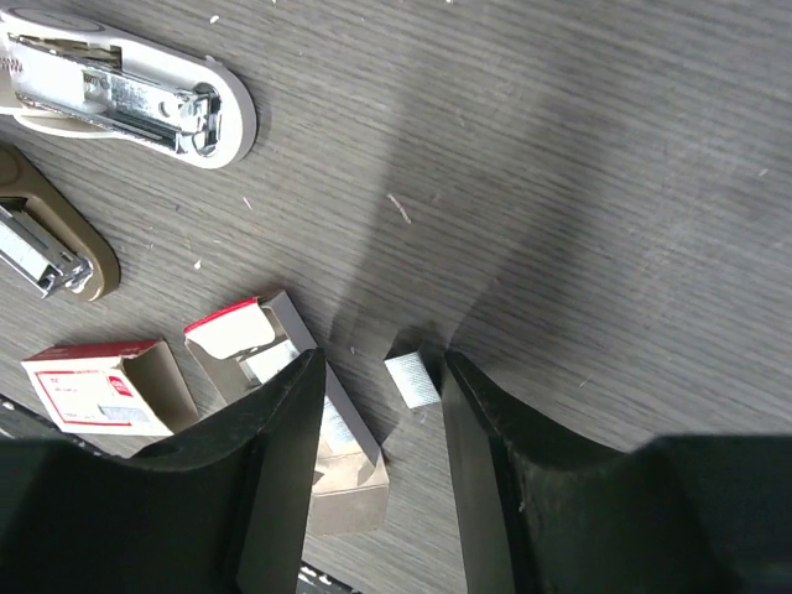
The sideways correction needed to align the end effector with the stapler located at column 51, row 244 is 11.4cm left.
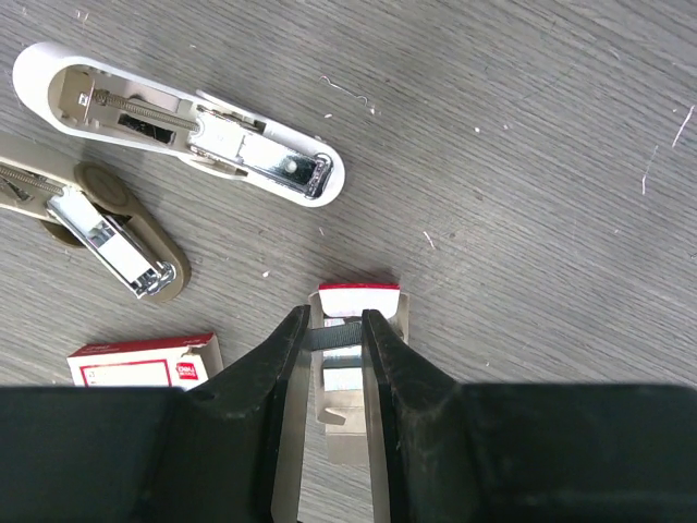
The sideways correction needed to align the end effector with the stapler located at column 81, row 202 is 10.3cm left.
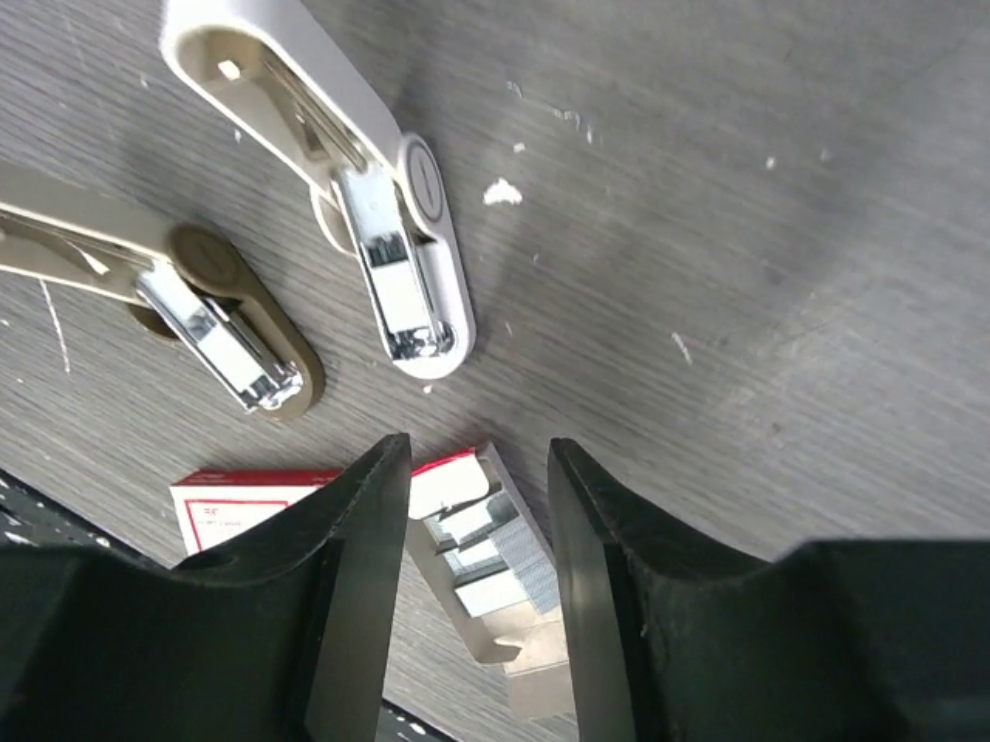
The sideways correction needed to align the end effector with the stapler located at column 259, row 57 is 4.0cm left.
